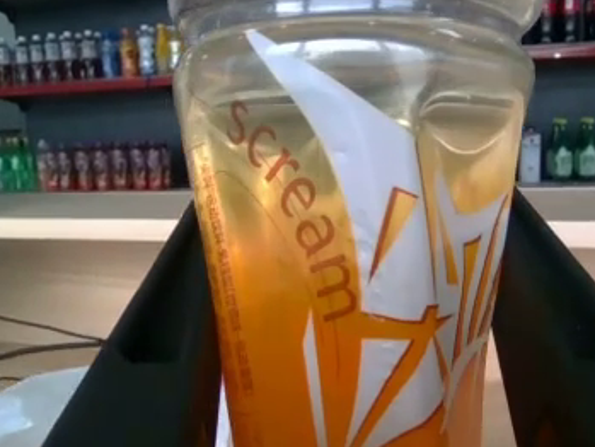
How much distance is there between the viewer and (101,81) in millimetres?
1847

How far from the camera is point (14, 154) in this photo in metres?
1.958

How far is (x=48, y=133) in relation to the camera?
209.7 centimetres

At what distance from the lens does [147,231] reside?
0.461m

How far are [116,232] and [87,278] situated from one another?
0.162m

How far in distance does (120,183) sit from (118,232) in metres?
1.548

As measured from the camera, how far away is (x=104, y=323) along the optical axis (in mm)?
611

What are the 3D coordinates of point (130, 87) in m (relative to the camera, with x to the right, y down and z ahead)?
(-0.548, -0.448, 1.854)

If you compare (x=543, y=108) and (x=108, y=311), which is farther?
(x=543, y=108)

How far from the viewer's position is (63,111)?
2064 millimetres

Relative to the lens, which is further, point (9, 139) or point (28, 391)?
point (9, 139)

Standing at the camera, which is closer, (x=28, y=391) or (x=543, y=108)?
(x=28, y=391)

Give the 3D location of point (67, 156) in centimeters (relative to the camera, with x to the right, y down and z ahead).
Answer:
(-78.0, -23.0, 192.1)

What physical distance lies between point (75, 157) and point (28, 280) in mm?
1399

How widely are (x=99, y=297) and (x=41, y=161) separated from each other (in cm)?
151.9

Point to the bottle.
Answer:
(352,249)

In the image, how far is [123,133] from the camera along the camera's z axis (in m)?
2.042

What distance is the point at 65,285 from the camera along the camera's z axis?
24.13 inches
